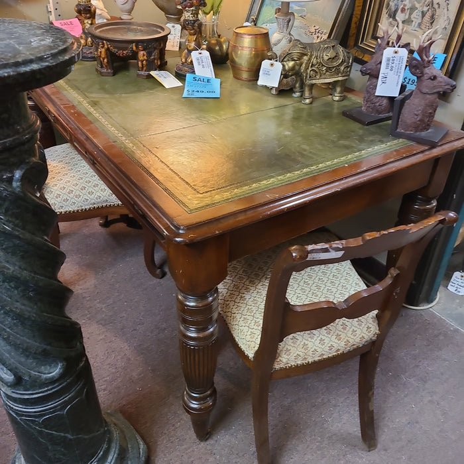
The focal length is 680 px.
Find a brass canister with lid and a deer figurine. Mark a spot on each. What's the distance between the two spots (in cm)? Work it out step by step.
Brass canister with lid: at (248, 51), depth ≈ 203.0 cm
Deer figurine: at (424, 88), depth ≈ 170.9 cm
Gap across the image ≈ 46.9 cm
Depth gap = 203.0 − 170.9 = 32.1 cm
Distance = √(gap across the image² + depth gap²) = √(46.9² + 32.1²) = 56.8 cm
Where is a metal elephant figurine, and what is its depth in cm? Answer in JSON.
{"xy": [313, 68], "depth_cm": 188.1}
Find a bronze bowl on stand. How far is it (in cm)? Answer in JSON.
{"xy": [129, 45], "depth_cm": 203.8}
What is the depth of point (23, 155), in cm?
133.0
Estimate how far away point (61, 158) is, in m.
2.138
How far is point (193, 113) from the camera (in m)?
1.860
